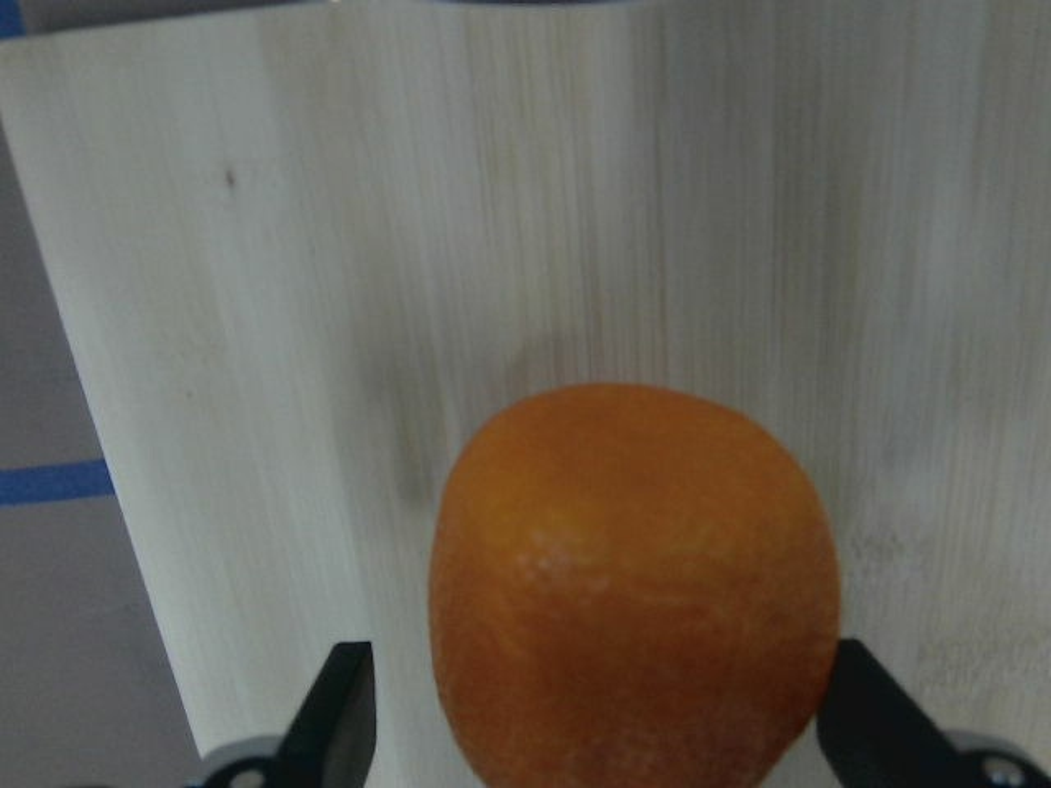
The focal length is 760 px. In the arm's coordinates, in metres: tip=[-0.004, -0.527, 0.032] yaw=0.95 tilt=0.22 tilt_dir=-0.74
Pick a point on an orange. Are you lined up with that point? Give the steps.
Orange: pixel (636, 578)
Where the gripper would land: (584, 595)
Offset right in the image ≈ 0.005 m
Offset up in the image ≈ 0.044 m
Image right, in the arm's axes = (cos(yaw), sin(yaw)) = (cos(0.95), sin(0.95)) = (0.582, 0.813)
Image up, in the arm's axes = (-sin(yaw), cos(yaw)) = (-0.813, 0.582)
Move = offset right * image right + offset up * image up = 0.005 * (0.582, 0.813) + 0.044 * (-0.813, 0.582) = (-0.033, 0.030) m
New position = tip + move = (-0.004, -0.527) + (-0.033, 0.030) = (-0.037, -0.497) m
Distance to move = sqrt((-0.033)^2 + 0.030^2) = 0.045 m
Lined up (within 0.02 m)? 0.045 >= 0.02, so no
